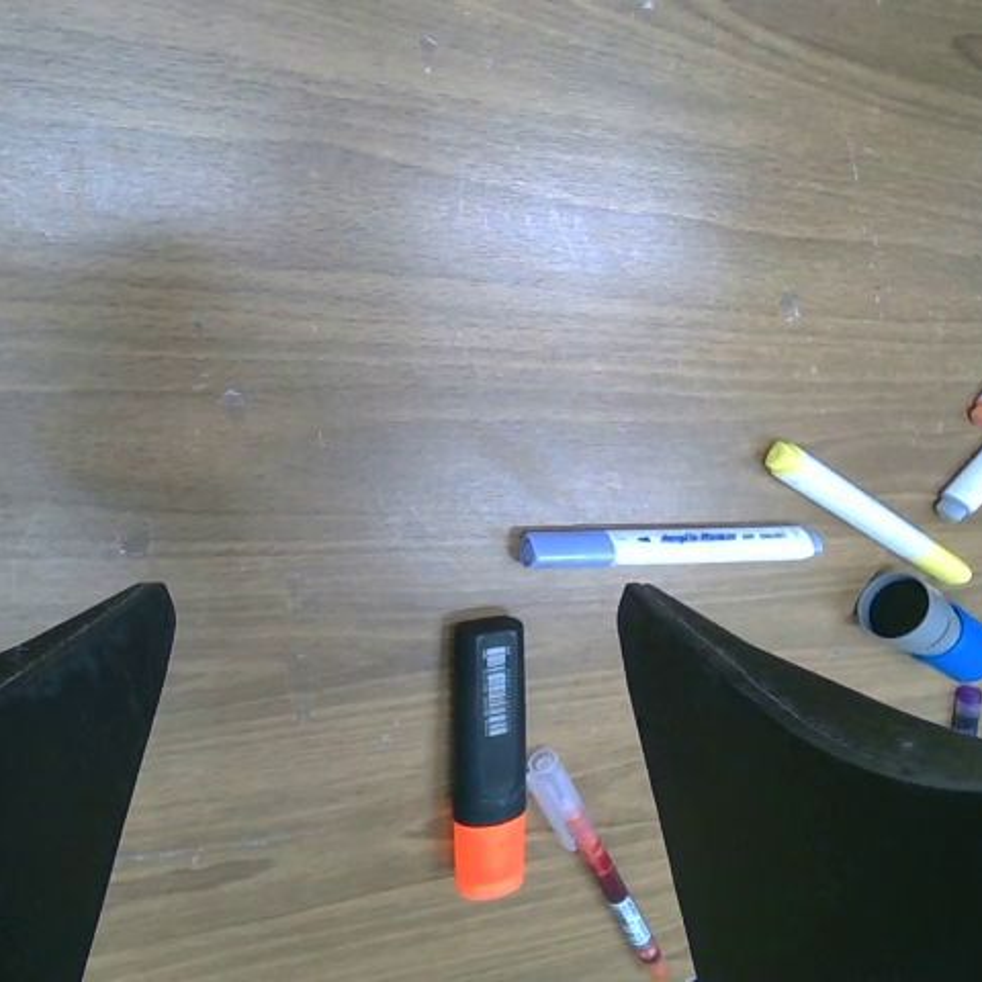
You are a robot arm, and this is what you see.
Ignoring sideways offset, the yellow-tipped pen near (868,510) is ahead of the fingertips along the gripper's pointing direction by 114 millimetres.
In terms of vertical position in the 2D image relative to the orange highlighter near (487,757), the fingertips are further up.
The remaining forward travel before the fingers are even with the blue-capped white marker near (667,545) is 88 millimetres.
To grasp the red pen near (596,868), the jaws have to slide right.
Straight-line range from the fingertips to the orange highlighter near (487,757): 147 millimetres.
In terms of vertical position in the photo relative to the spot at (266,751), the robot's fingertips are further up.
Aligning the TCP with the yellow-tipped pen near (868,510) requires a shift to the right.
